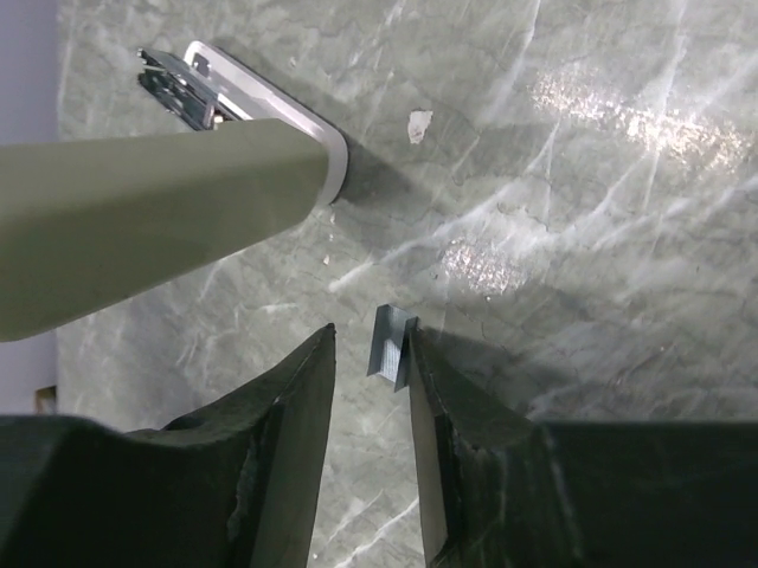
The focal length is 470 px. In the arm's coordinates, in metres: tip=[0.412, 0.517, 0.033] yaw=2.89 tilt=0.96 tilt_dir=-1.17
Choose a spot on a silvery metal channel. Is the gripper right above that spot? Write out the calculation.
Silvery metal channel: pixel (387, 344)
Where the gripper would land: (395, 331)
Offset right in the image ≈ -0.004 m
Offset up in the image ≈ -0.006 m
Image right, in the arm's axes = (cos(yaw), sin(yaw)) = (cos(2.89), sin(2.89)) = (-0.969, 0.249)
Image up, in the arm's axes = (-sin(yaw), cos(yaw)) = (-0.249, -0.969)
Move = offset right × image right + offset up × image up = -0.004 × (-0.969, 0.249) + (-0.006) × (-0.249, -0.969) = (0.005, 0.005) m
Goal = tip + move = (0.412, 0.517) + (0.005, 0.005) = (0.417, 0.522) m
Length of the move = √(0.005² + 0.005²) = 0.007 m
Lined up (within 0.02 m)? 0.007 < 0.02, so yes
